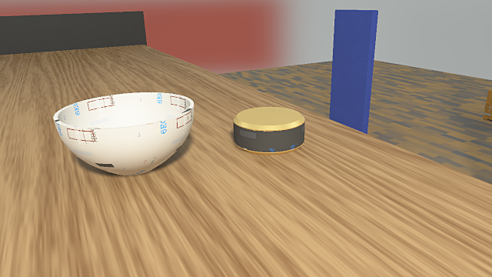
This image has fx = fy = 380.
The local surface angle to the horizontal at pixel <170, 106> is 79 degrees.
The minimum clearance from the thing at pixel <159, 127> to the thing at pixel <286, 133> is 5.3 centimetres.
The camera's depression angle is 20 degrees.
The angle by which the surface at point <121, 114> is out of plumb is 21 degrees.
